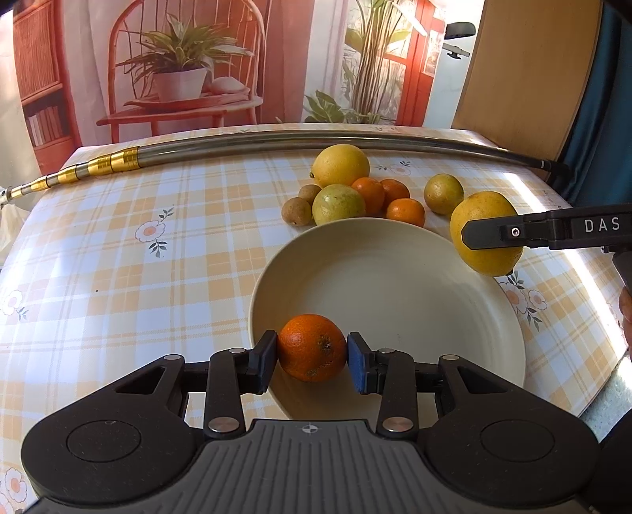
Which has the larger distance to the camera, pixel <382, 210> or pixel <148, 328>? Answer in a sentence.
That's pixel <382, 210>.
So how far away from us is pixel <403, 367> in this picture, in inches? Tell me briefly.
Maybe 3.5in.
Nearer to camera: pixel <120, 249>, or pixel <408, 342>? Answer in a sentence.
I'd say pixel <408, 342>.
